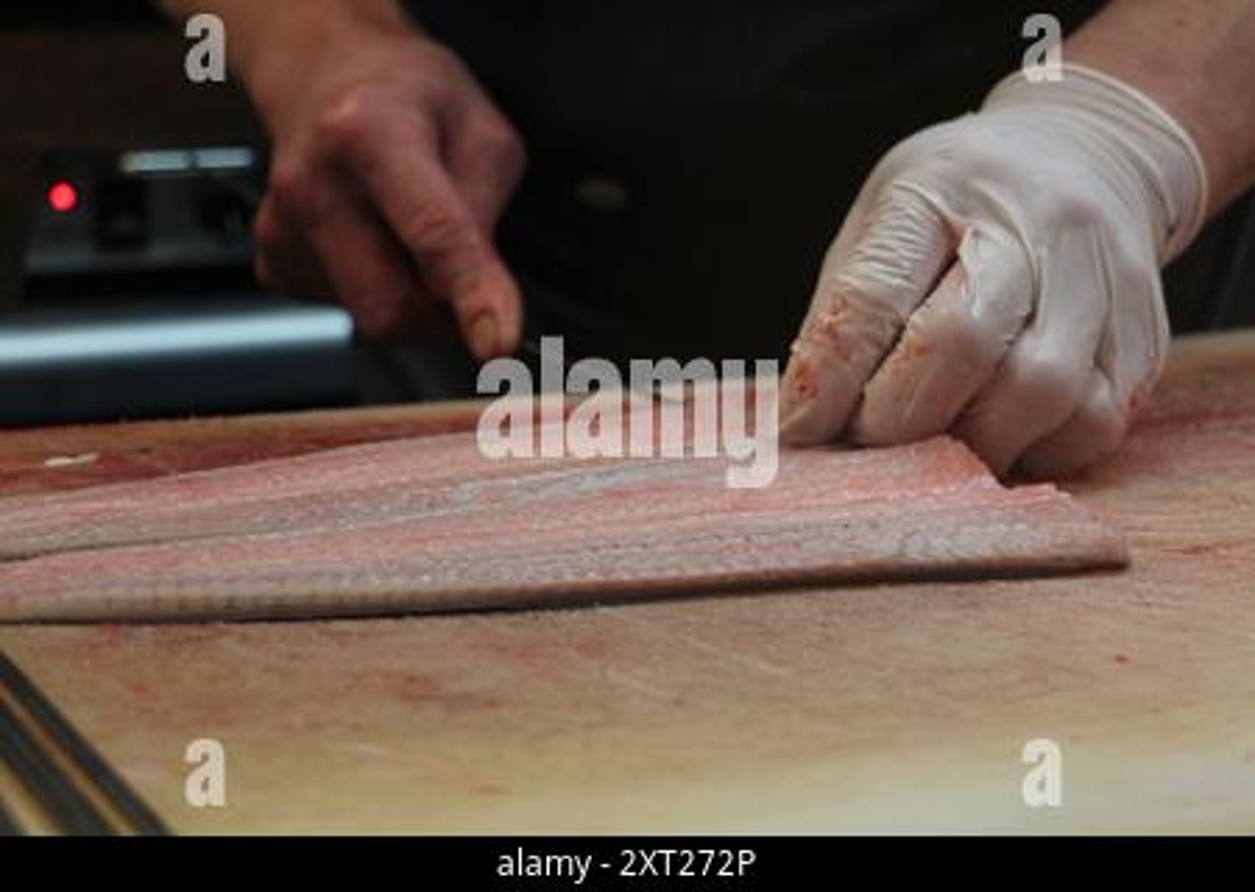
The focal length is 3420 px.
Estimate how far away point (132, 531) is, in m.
0.986
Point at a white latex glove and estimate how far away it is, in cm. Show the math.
Location: (1005, 280)
Edges: (787, 441), (1172, 124)
Apparent span = √((1172 - 787)² + (441 - 124)²) = 499 px
Actual span ≈ 15.5 cm
Distance from the camera = focal length × actual span / apparent span = 3420 × 15.5 / 499 = 106.2 cm
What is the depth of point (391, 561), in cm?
95.5
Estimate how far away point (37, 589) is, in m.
0.940
